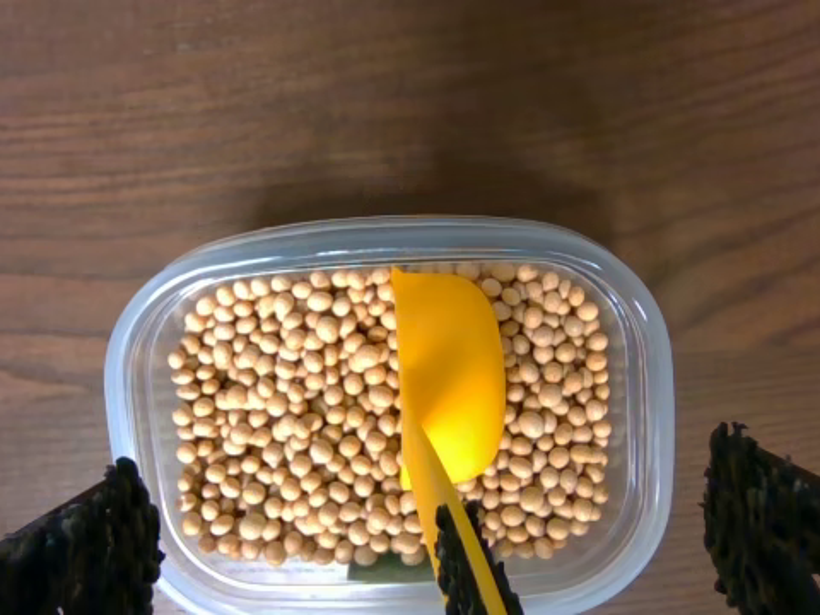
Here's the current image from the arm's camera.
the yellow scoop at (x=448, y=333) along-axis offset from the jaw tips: 0.061 m
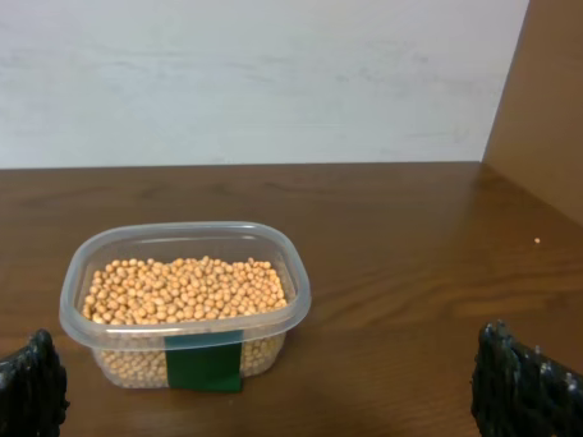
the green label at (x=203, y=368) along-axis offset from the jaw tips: 0.129 m
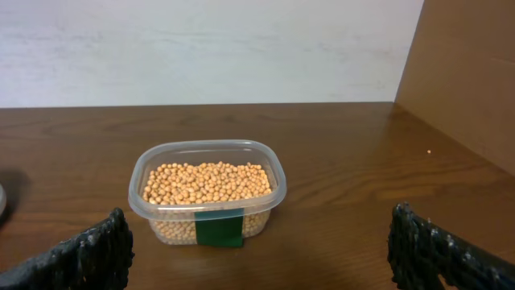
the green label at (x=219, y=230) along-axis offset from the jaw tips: 0.128 m
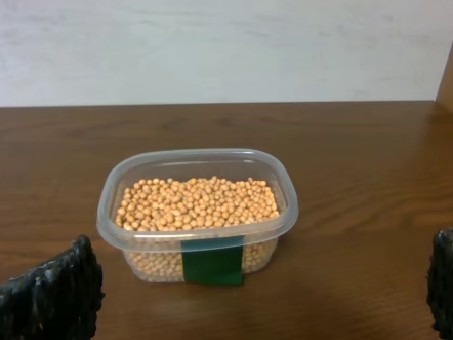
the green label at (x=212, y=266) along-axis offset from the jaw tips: 0.129 m
